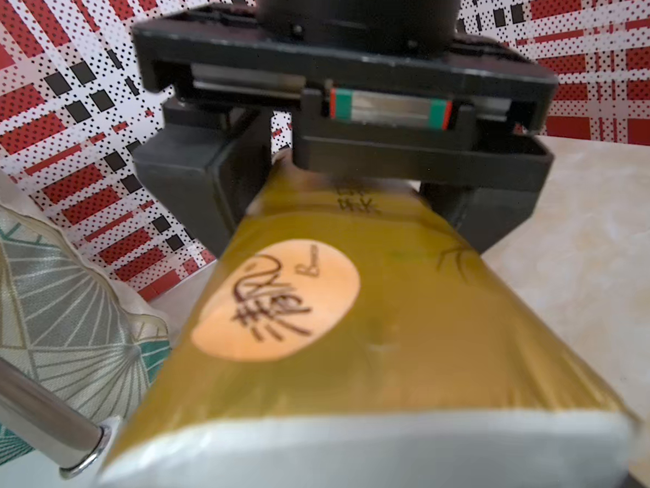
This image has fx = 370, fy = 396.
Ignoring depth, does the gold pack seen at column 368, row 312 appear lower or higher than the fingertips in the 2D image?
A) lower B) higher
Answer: B
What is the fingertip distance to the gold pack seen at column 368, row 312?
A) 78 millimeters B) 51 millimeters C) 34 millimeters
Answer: B
